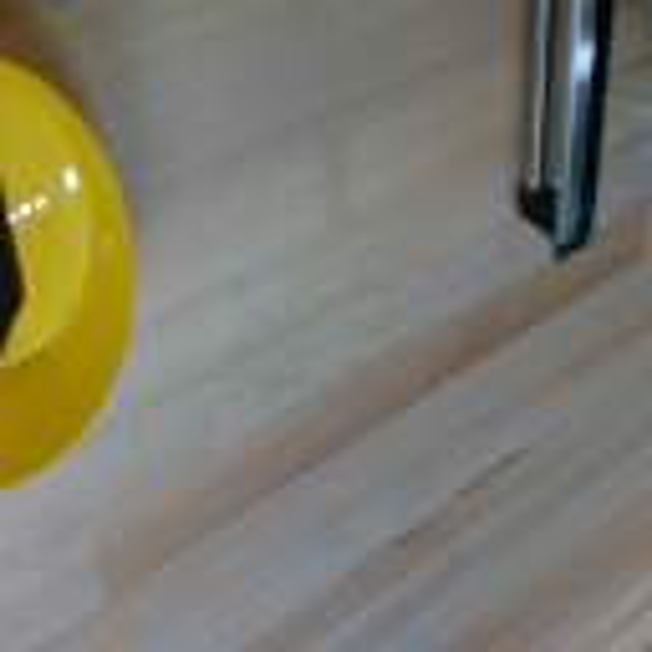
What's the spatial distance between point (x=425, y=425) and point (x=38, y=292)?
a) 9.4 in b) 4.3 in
a)
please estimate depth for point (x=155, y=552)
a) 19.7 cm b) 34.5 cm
b)
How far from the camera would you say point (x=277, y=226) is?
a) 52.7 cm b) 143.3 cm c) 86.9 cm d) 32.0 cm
d)
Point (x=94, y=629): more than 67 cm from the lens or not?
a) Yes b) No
b)
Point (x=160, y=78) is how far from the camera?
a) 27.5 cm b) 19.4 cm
a)
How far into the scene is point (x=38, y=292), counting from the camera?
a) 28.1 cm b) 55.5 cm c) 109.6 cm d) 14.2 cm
a)
